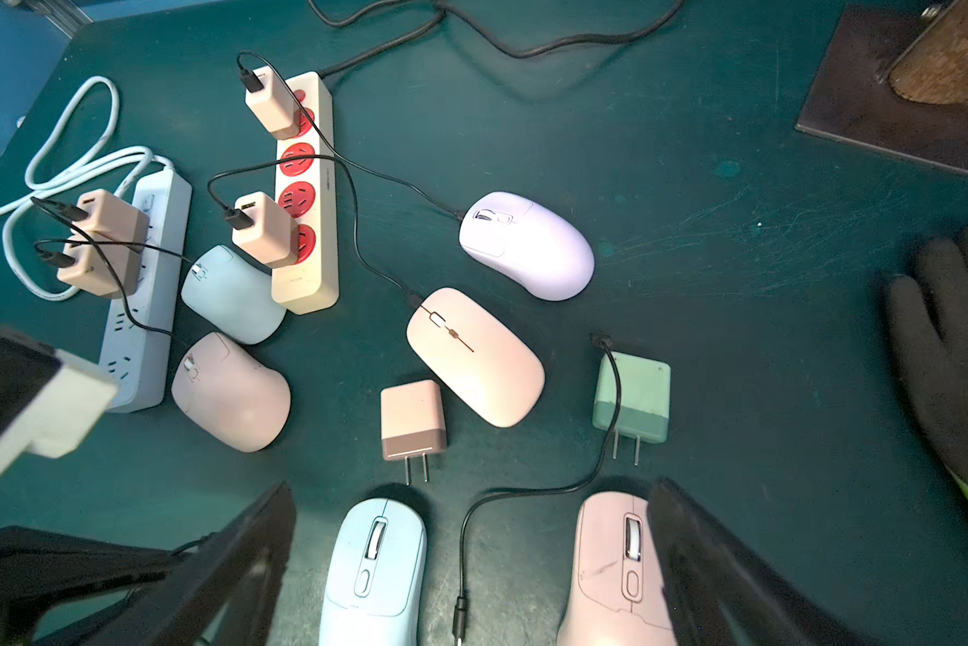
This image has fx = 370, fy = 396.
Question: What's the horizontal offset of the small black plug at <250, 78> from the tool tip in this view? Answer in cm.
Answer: Around 19.3 centimetres to the left.

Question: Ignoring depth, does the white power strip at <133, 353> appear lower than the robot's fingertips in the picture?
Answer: No.

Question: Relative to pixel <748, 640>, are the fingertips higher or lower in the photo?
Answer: The fingertips are higher in the photo.

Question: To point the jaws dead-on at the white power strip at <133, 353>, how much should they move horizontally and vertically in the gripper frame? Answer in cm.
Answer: Move the gripper 29.2 centimetres to the left and 9.3 centimetres down.

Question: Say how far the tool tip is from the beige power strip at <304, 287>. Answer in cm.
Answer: Estimated at 26.0 centimetres.

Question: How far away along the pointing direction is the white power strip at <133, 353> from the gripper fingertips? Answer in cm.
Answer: Around 20.6 centimetres to go.

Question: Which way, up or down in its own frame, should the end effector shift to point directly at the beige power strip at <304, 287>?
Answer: In the gripper's frame, pointing straight at the beige power strip at <304, 287> requires the gripper to move down.

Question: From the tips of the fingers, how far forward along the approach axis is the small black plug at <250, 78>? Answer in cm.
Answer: 31.4 centimetres in the pointing direction.

